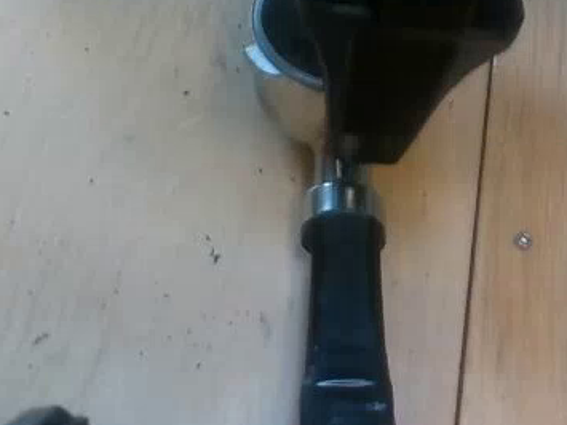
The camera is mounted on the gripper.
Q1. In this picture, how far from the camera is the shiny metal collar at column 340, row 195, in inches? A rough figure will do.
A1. 11in

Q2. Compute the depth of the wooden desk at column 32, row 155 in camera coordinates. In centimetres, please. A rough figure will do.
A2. 32cm

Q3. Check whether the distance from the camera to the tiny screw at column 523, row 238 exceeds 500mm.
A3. no

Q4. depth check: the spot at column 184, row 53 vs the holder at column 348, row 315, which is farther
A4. the spot at column 184, row 53

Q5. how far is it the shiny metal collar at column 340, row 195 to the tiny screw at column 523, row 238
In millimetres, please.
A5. 68mm

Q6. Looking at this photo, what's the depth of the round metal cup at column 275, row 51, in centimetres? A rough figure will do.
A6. 29cm

